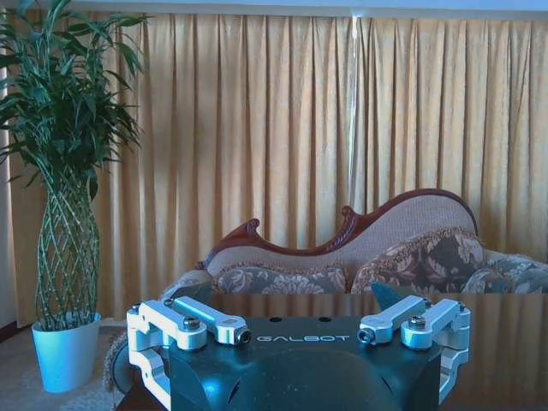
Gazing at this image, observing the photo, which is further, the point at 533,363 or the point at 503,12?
the point at 503,12

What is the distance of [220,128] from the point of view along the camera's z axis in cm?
251.5

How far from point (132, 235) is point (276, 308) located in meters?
2.089

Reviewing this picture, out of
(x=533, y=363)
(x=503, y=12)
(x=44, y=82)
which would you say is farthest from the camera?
(x=503, y=12)

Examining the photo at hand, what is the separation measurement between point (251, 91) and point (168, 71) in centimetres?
62.6

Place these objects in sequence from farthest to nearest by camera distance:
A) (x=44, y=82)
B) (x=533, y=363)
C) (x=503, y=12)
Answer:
(x=503, y=12), (x=44, y=82), (x=533, y=363)

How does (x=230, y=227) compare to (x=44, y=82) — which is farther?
(x=230, y=227)

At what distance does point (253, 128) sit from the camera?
2.517 m

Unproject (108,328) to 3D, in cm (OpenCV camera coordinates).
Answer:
(-126.1, 89.5, 253.3)

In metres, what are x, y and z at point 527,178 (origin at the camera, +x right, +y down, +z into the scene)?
(1.980, -0.248, 2.629)

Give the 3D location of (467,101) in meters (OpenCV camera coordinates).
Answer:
(1.482, -0.839, 2.586)

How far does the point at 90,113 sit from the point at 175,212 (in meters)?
0.977

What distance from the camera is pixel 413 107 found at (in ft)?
8.455

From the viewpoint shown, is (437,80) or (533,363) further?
(437,80)

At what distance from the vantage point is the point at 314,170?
8.362ft

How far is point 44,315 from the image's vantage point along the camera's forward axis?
71.15 inches

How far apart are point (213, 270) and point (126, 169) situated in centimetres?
114.4

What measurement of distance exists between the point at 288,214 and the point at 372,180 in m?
0.703

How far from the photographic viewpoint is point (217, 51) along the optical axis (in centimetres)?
247.7

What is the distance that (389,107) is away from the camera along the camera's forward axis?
256.7 centimetres

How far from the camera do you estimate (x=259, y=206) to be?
2.552m

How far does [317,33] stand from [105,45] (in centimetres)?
145.0

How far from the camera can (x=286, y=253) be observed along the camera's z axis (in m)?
1.998
